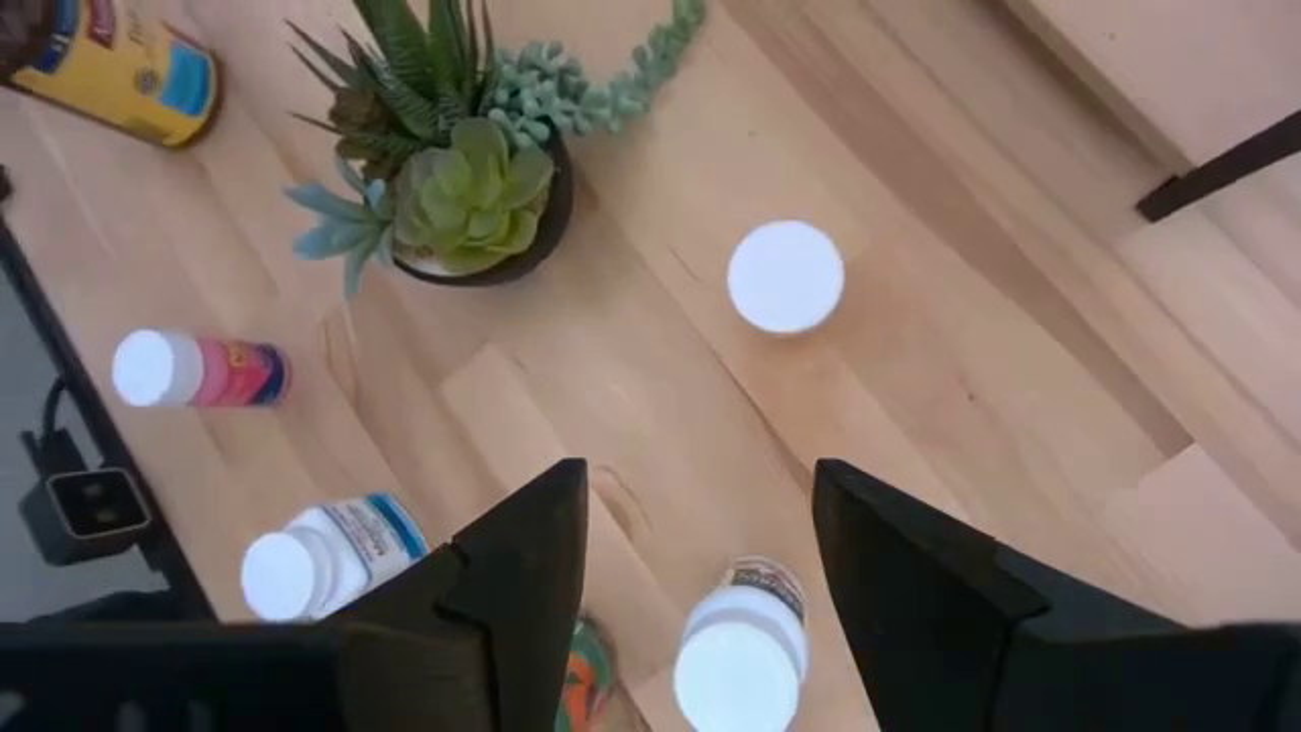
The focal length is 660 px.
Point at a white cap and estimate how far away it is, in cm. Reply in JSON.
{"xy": [787, 265], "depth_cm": 25.9}
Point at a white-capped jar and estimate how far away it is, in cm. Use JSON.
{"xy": [742, 653], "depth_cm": 23.0}
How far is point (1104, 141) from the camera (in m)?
0.29
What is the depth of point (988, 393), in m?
0.30
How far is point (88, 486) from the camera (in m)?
0.38
